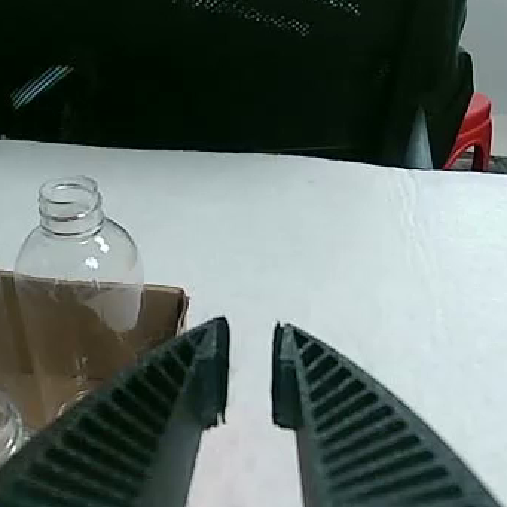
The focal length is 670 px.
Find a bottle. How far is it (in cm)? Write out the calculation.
Location: (78, 272)
Endpoints: (19, 306), (142, 277)
Span in pixels = √((142 − 19)² + (306 − 277)²) = 126 px
Actual span ≈ 4.0 cm
Distance from the camera = focal length × actual span ÷ span in pixels = 670 × 4.0 ÷ 126 = 21.3 cm
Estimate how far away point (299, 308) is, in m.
0.348
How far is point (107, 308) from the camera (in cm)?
22.1
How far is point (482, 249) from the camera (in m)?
0.404
